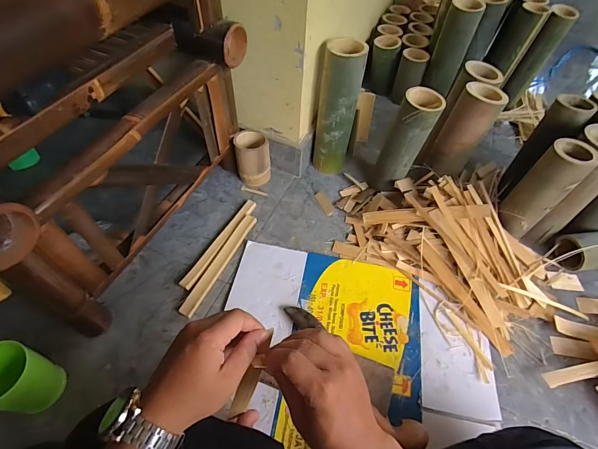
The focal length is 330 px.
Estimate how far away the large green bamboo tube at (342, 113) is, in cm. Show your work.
Edge pixels: (348, 37), (330, 173)
True size ~ 34.4 cm
Size in pixels = sqrt((348 - 330)**2 + (173 - 37)**2) = 137 px
Distance = focal length * true size / size in pixels = 330 * 34.4 / 137 = 82.9 cm
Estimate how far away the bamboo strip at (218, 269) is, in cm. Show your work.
Edge pixels: (251, 215), (182, 315)
True size ~ 26.7 cm
Size in pixels = sqrt((251 - 182)**2 + (315 - 215)**2) = 121 px
Distance = focal length * true size / size in pixels = 330 * 26.7 / 121 = 72.8 cm
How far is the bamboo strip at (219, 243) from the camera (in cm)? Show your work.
Edge pixels: (253, 201), (182, 288)
True size ~ 26.0 cm
Size in pixels = sqrt((253 - 182)**2 + (288 - 201)**2) = 112 px
Distance = focal length * true size / size in pixels = 330 * 26.0 / 112 = 76.6 cm
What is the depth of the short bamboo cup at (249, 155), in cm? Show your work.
Edge pixels: (248, 130), (258, 187)
True size ~ 14.9 cm
Size in pixels = sqrt((258 - 248)**2 + (187 - 130)**2) = 58 px
Distance = focal length * true size / size in pixels = 330 * 14.9 / 58 = 84.8 cm
